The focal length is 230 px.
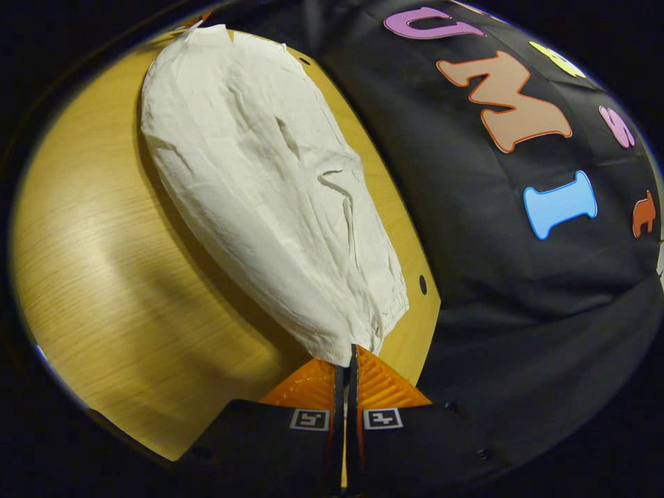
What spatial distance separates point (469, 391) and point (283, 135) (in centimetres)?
93.0

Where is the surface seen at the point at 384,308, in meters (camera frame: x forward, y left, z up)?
(0.297, -0.074, -0.095)

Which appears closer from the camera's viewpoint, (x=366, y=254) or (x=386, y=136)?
(x=366, y=254)

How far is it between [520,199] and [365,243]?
0.48 meters

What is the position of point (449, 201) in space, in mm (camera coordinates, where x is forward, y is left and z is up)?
(541, -323, 152)

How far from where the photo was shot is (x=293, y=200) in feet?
0.71

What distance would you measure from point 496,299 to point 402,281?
0.47 m

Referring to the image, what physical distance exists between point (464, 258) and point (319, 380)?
0.63m

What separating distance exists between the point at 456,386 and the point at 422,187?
767mm

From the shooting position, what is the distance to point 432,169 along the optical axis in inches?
21.14

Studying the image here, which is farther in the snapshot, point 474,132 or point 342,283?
point 474,132

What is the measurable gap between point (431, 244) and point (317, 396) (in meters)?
0.65

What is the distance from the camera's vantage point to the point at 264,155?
20.0cm

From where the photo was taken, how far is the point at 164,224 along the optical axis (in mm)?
120

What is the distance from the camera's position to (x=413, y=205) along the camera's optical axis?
2.052 ft

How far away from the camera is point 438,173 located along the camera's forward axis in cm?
52.9

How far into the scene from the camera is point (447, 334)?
691mm

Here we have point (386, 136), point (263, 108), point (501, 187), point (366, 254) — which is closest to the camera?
point (263, 108)

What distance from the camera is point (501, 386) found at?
46.3 centimetres

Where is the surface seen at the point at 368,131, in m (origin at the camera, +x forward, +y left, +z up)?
(0.630, -0.113, 0.440)

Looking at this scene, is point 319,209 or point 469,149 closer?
point 319,209

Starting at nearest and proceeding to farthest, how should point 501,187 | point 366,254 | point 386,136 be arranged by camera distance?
point 366,254
point 501,187
point 386,136

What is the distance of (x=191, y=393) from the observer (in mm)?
92
